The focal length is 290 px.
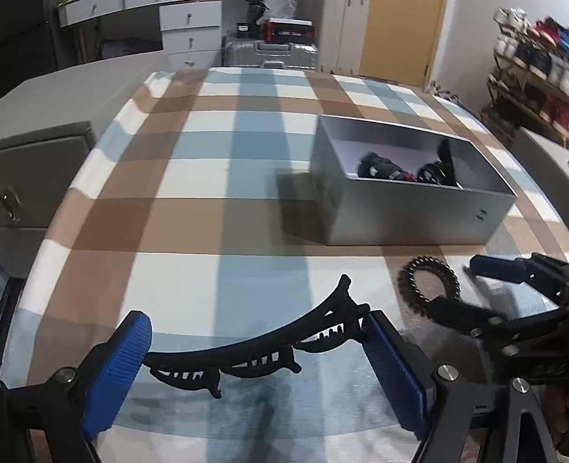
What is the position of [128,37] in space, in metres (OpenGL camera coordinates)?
(-0.996, 1.309, -1.401)

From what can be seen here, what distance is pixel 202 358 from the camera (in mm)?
102

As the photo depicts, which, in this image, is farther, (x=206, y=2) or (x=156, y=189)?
(x=206, y=2)

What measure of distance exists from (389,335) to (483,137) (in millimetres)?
563

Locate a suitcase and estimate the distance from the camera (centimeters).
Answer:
(270, 54), 124.2 centimeters

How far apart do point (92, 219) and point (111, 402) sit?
20.0cm

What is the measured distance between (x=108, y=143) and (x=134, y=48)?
5.629ft

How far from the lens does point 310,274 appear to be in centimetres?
20.4

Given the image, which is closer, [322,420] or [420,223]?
[322,420]

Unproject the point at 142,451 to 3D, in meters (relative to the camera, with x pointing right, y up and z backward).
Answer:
(-0.072, -0.118, -0.108)

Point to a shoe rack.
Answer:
[538,71]

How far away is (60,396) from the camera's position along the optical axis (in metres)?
0.050

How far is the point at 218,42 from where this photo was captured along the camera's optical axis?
1351mm

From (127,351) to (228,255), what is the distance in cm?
12.7

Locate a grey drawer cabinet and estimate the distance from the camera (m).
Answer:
[16,184], 0.284 m

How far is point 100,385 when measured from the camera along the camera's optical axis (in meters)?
0.061

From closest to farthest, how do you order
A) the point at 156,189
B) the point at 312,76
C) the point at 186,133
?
the point at 156,189
the point at 186,133
the point at 312,76

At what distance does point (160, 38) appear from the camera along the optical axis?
1.505 metres

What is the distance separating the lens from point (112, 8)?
100.9 centimetres

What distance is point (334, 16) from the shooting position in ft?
4.174
